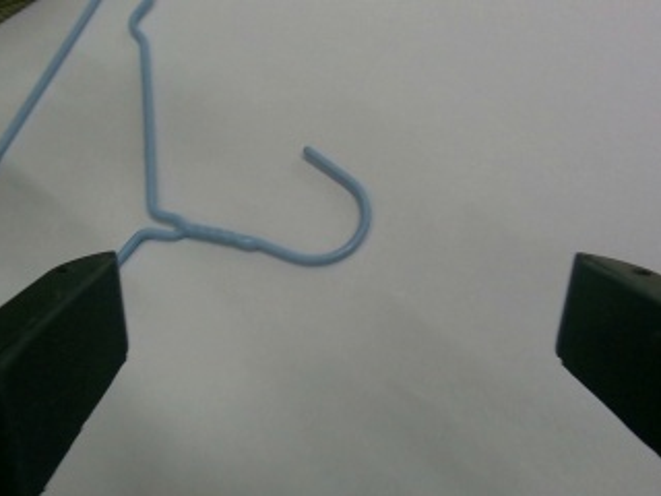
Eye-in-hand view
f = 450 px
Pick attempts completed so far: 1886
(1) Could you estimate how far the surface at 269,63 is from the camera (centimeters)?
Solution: 25
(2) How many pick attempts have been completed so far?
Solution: 1886 pick attempts
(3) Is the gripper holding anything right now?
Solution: No, the gripper's jaws are open with nothing held between them.
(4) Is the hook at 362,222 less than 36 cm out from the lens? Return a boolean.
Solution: True
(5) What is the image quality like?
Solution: The image is a bit soft and grainy, with dull, even lighting.
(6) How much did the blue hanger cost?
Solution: Can't tell from the photo.
